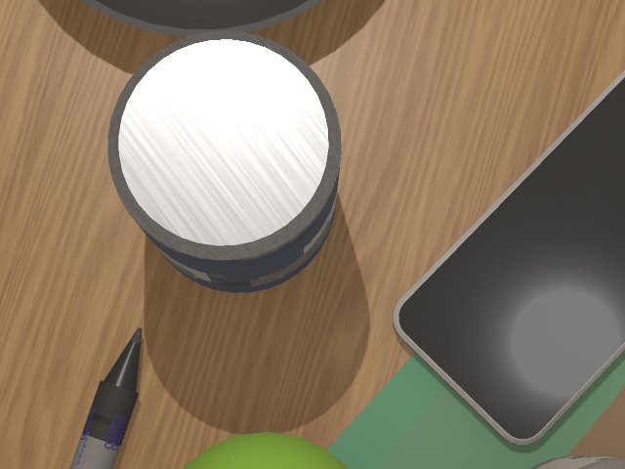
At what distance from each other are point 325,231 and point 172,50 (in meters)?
0.10

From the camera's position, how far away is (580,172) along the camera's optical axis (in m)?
0.56

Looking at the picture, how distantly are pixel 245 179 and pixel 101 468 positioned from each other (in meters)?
0.14

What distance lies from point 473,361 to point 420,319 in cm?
2.5

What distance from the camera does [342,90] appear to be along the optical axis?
576 mm

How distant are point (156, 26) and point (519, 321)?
0.17 meters

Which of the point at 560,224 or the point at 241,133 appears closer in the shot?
the point at 241,133

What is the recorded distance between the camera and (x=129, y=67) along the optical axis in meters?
0.58

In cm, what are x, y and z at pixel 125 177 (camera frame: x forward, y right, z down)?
(45.9, -5.8, -1.8)

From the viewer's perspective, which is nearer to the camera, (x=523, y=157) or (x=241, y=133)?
(x=241, y=133)

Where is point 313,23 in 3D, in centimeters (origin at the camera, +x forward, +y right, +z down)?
(57.9, 0.1, -8.3)

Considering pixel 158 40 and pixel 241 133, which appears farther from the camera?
pixel 158 40

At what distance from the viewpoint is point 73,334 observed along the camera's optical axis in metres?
0.56

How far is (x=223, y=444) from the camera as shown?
51.1cm

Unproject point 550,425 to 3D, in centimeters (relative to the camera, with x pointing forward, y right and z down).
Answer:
(54.9, 8.9, 7.1)

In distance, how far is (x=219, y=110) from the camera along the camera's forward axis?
1.516 ft

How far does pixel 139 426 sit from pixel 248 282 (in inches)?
3.01

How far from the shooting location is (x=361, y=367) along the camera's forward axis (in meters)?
0.56

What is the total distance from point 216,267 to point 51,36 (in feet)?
0.50

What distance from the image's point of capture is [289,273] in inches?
21.35

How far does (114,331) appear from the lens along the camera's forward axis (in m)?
0.56
